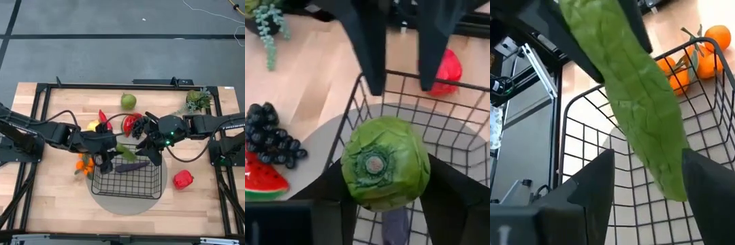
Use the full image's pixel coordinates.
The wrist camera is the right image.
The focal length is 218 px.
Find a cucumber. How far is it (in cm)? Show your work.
Location: (639, 102)
Edges: (610, 106), (666, 77)
Apparent size = sqrt((666 - 610)^2 + (106 - 77)^2) = 63 px
Real size ≈ 3.7 cm
Distance from the camera = focal length * real size / apparent size = 218 * 3.7 / 63 = 12.8 cm
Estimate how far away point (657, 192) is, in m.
0.33
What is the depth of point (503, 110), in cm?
298.0
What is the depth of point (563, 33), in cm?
13.1
